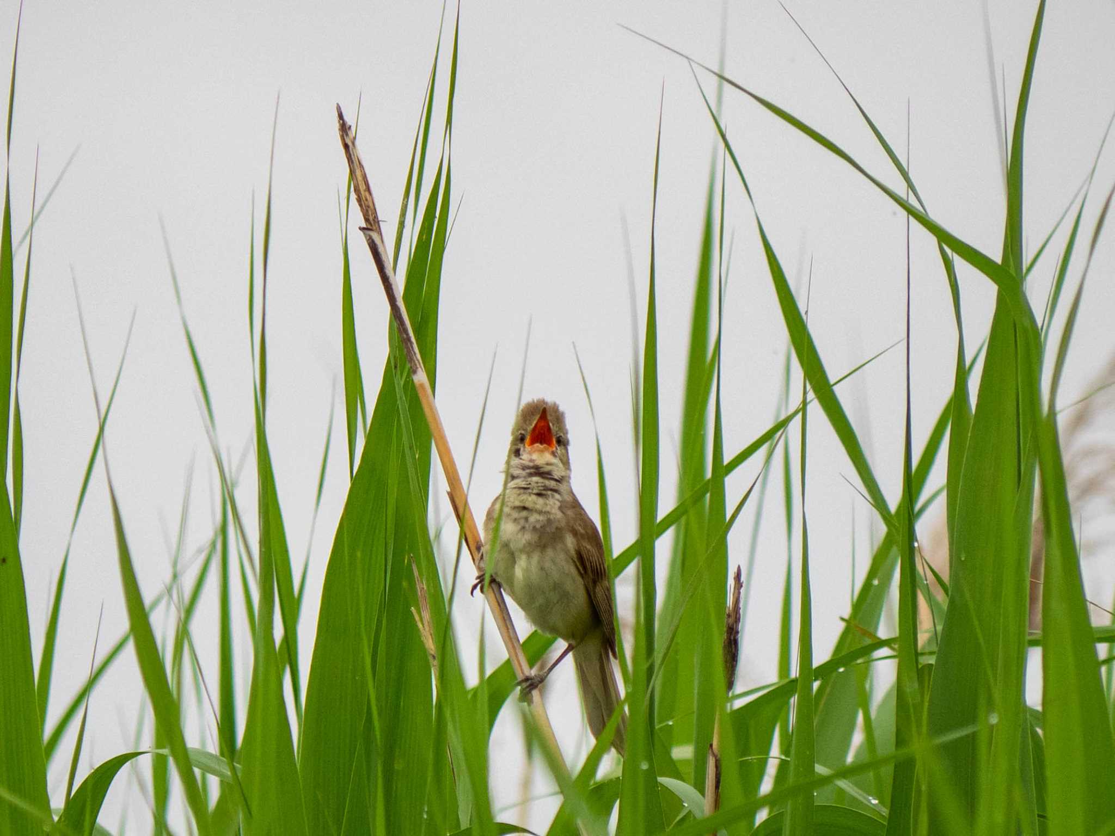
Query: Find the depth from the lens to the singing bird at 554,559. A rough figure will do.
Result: Its depth is about 0.59 m.
